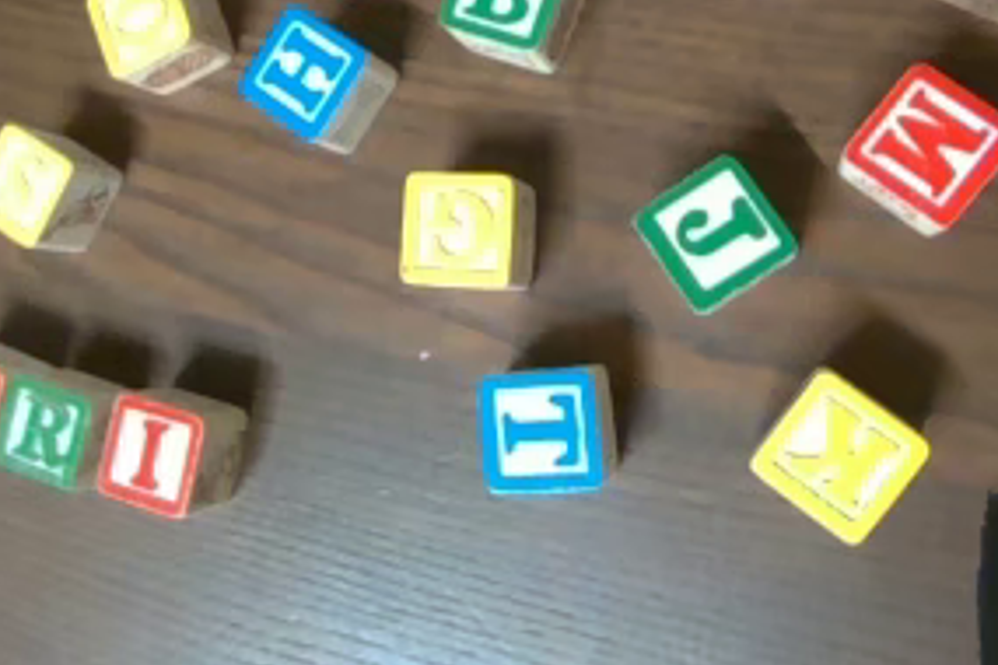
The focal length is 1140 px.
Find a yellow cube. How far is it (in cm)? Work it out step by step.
Pixel: (838, 460)
Opposite edges: (802, 506), (878, 406)
Size in pixels = sqrt((878 - 802)**2 + (506 - 406)**2) = 126 px
Actual size ~ 3.0 cm
Depth = focal length * actual size / size in pixels = 1140 * 3.0 / 126 = 27.1 cm
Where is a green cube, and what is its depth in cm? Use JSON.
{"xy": [513, 8], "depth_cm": 30.8}
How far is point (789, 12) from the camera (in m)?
0.31
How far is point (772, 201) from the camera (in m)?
0.31
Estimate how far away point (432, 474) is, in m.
0.33
